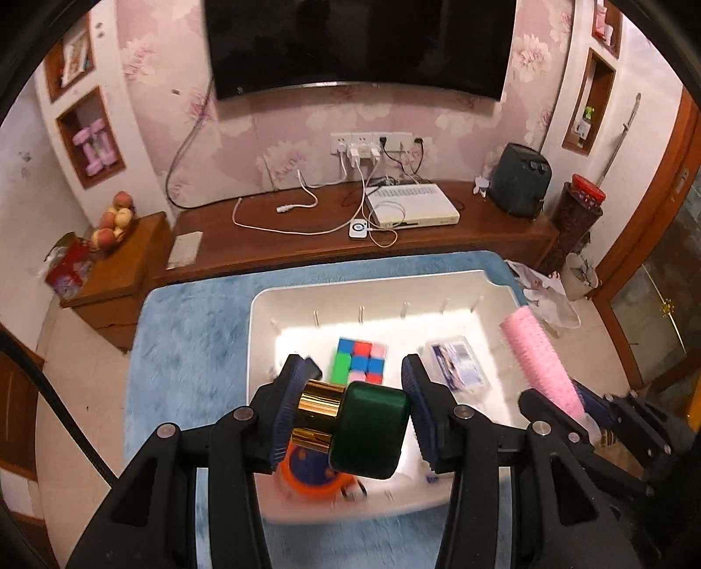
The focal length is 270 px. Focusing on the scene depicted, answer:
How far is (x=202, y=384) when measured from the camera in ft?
1.019

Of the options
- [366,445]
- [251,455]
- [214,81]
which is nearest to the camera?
[251,455]

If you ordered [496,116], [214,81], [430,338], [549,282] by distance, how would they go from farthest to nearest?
[549,282] → [496,116] → [214,81] → [430,338]

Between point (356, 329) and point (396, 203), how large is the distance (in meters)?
0.718

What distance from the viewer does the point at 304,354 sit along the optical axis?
0.342 meters

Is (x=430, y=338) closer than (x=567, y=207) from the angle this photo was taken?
Yes

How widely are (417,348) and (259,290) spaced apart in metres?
0.249

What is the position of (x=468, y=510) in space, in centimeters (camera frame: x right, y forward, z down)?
(2.6, 4.0, 4.7)

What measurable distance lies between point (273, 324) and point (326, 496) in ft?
0.714

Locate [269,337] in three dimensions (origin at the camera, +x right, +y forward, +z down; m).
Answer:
(-0.102, 0.321, 0.055)

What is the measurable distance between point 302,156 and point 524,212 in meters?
1.002

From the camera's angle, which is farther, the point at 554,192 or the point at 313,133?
the point at 554,192

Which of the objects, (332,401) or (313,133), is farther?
(313,133)

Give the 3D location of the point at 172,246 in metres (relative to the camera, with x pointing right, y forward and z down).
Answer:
(-0.719, 0.902, -0.186)

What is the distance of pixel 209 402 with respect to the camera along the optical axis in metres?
0.297

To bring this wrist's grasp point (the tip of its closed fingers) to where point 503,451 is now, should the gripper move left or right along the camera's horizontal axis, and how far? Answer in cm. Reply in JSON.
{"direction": "right", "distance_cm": 4.6}

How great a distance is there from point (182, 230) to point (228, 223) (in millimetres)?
223

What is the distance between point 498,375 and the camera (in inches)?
12.53

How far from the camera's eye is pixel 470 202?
1.063 meters

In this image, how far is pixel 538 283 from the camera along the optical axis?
111.7 cm

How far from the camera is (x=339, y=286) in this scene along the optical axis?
0.306 metres

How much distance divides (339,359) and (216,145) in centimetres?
99.2

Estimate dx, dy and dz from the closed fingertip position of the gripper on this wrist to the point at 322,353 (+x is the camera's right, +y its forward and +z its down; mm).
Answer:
(-38, 213, 44)

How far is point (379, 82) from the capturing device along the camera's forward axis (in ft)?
2.358

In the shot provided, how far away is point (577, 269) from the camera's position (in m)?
1.183

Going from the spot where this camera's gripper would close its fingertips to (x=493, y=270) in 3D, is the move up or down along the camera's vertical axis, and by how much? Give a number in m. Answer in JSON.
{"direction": "up", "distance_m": 0.075}

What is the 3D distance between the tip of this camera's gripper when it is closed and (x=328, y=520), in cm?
16.2
